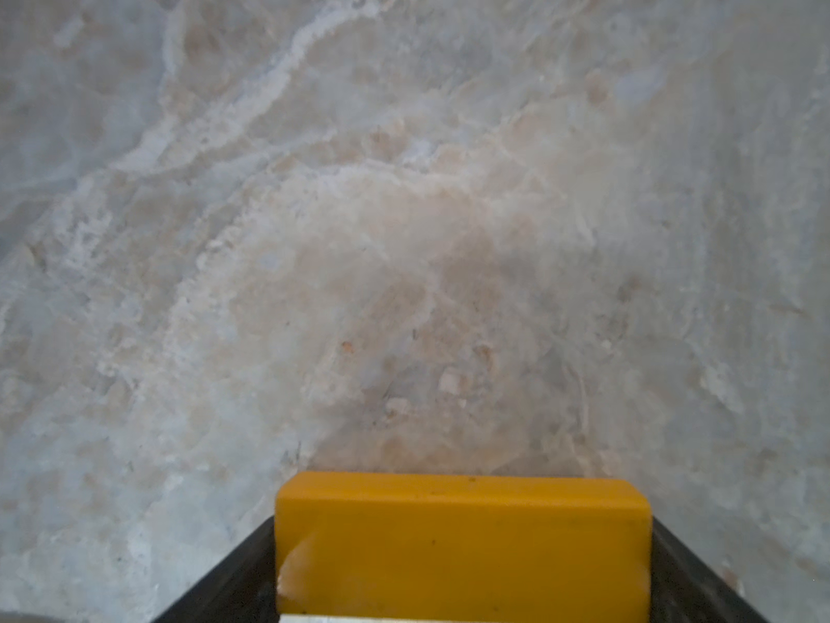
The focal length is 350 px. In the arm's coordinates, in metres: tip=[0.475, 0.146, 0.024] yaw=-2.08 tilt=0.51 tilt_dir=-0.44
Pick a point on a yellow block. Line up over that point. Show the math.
Yellow block: pixel (442, 548)
Where the gripper would land: (455, 529)
Error right in the picture ≈ -0.002 m
Error up in the picture ≈ 0.003 m
Picture right, in the arm's axes = (cos(yaw), sin(yaw)) = (cos(-2.08), sin(-2.08)) = (-0.487, -0.873)
Picture up, in the arm's axes = (-sin(yaw), cos(yaw)) = (0.873, -0.487)
Move = error right × picture right + error up × picture up = -0.002 × (-0.487, -0.873) + 0.003 × (0.873, -0.487) = (0.004, 0.000) m
Target = tip + move = (0.475, 0.146) + (0.004, 0.000) = (0.479, 0.146) m
Length of the move = √(0.004² + 0.000²) = 0.004 m
Lined up already (within 0.02 m)? 0.004 < 0.02, so yes
